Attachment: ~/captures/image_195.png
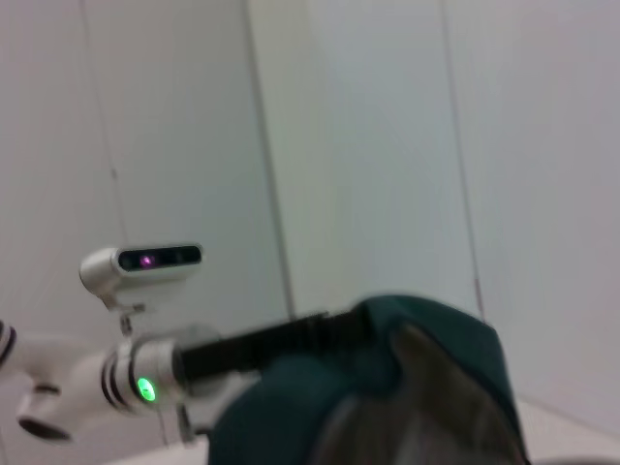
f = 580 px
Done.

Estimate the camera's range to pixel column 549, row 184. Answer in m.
0.58 m
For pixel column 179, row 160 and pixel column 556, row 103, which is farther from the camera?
pixel column 179, row 160
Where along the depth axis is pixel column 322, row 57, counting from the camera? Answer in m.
0.96 m
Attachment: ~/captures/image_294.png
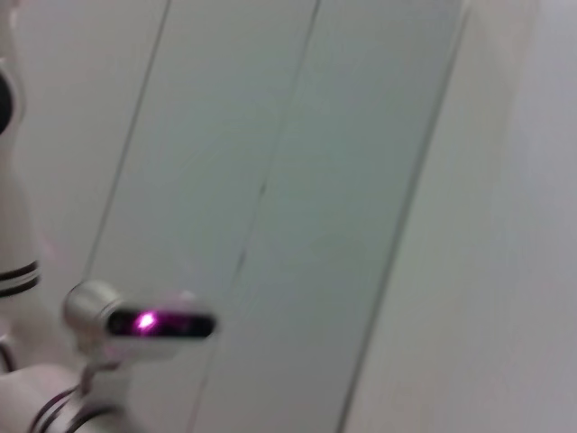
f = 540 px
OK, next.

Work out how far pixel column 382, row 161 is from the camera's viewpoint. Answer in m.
1.24 m
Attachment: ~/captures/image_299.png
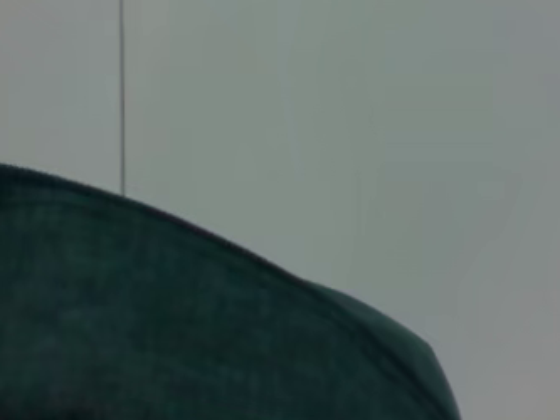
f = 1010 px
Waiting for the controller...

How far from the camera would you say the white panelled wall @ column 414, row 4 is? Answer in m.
0.45 m
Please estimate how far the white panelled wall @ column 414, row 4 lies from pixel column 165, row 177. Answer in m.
0.20 m
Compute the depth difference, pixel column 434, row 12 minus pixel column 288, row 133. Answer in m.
-0.07 m
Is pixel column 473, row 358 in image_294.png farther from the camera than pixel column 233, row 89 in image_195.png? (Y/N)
N
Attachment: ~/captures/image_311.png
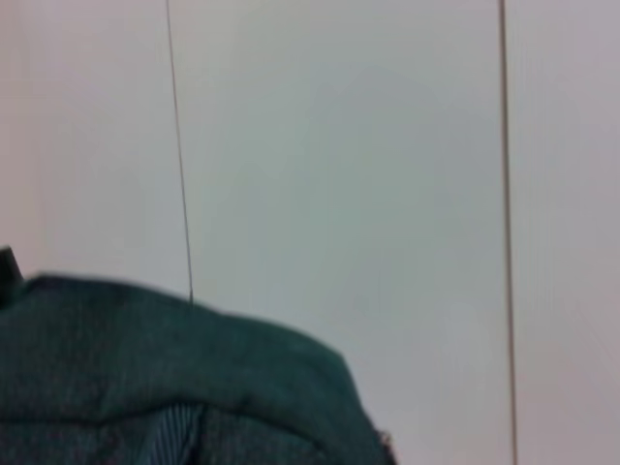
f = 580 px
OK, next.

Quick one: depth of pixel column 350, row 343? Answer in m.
0.49 m
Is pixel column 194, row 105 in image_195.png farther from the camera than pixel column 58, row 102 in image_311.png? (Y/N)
Y
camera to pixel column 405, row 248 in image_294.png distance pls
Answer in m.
1.17 m
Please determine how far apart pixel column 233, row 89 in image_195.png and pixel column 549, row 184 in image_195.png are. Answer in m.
0.87 m
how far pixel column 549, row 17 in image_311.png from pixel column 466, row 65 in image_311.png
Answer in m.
0.06 m
